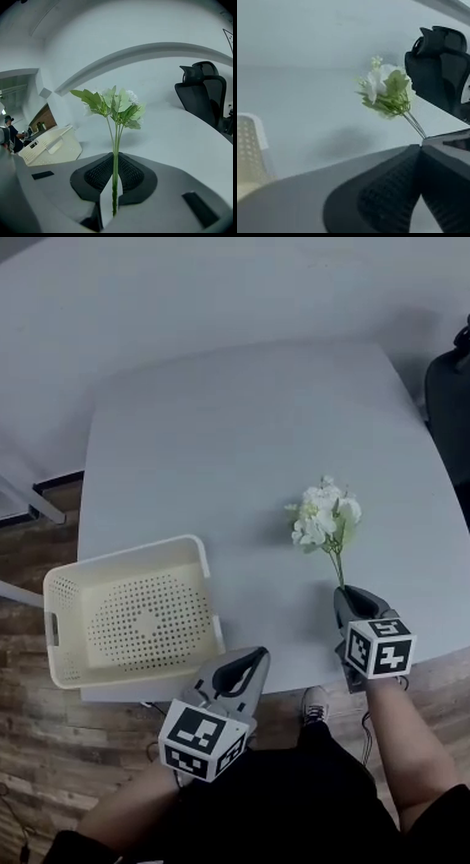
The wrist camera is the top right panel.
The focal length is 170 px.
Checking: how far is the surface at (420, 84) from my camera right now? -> 88.5 cm.
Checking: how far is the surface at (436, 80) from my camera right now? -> 103.8 cm.
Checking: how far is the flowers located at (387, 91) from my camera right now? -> 30.3 cm.
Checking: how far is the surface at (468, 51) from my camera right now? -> 173.6 cm.
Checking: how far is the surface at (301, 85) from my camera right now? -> 72.5 cm.
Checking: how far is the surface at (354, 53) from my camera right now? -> 116.2 cm.
